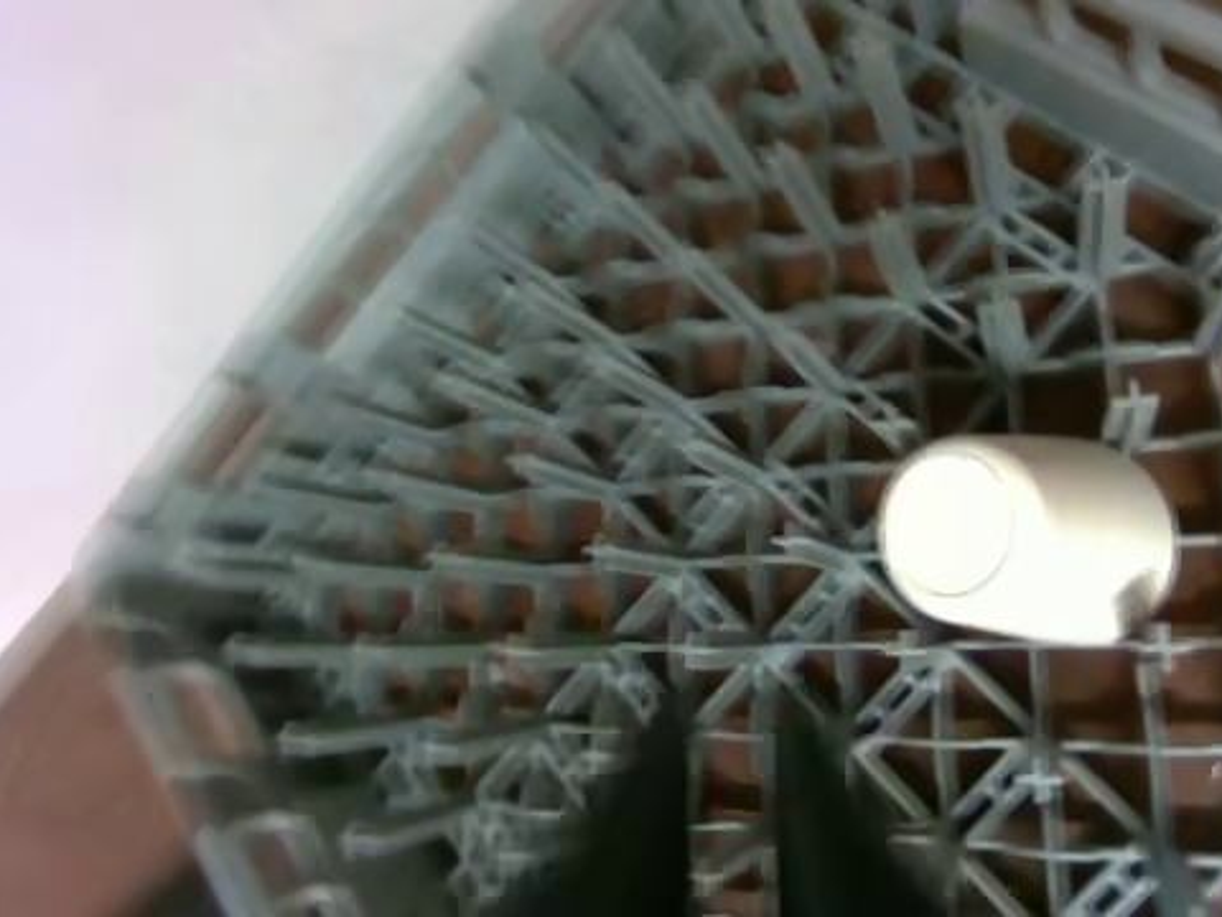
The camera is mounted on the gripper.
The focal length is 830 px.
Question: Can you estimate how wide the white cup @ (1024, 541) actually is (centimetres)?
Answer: That'd be about 6.0 cm.

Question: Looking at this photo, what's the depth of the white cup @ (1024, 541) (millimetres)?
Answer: Approximately 233 mm.

